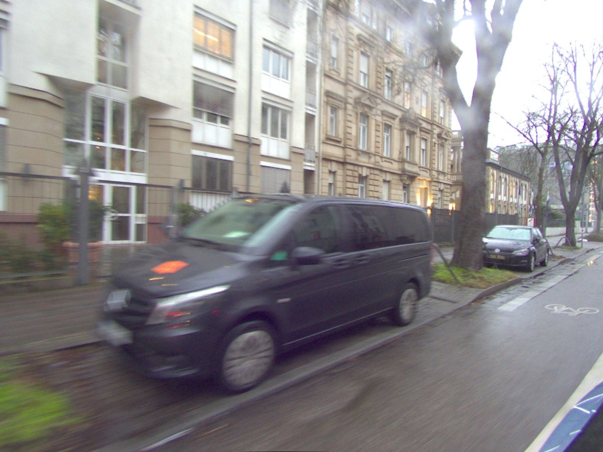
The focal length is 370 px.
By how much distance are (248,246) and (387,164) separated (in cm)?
2417

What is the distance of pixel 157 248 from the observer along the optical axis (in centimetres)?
406

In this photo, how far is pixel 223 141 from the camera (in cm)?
1639

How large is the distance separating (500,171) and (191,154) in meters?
42.2

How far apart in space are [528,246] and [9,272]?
13.5 metres

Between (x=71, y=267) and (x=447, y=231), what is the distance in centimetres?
1761

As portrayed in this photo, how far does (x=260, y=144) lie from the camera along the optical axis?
1777 centimetres

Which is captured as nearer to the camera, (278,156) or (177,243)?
(177,243)

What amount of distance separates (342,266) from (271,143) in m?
15.1

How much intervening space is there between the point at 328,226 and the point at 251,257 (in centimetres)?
164

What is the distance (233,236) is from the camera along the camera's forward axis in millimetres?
4071

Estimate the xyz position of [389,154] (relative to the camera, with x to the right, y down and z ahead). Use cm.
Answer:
(636, -500, 2725)

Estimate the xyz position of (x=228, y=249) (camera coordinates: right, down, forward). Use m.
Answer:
(-0.71, 0.23, 3.67)

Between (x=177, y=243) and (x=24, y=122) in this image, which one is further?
(x=24, y=122)

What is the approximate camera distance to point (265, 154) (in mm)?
17983

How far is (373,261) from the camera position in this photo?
4.92m

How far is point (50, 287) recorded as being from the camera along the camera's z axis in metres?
6.37

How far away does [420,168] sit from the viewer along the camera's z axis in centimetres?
3051

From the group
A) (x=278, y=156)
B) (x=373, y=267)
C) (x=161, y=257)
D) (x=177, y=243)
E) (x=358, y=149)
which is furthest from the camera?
(x=358, y=149)

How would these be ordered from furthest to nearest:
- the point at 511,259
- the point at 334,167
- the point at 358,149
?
1. the point at 358,149
2. the point at 334,167
3. the point at 511,259

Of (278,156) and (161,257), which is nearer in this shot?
(161,257)

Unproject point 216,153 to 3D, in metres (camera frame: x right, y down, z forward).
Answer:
(-3.64, -3.00, 15.92)

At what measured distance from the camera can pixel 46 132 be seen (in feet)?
37.1
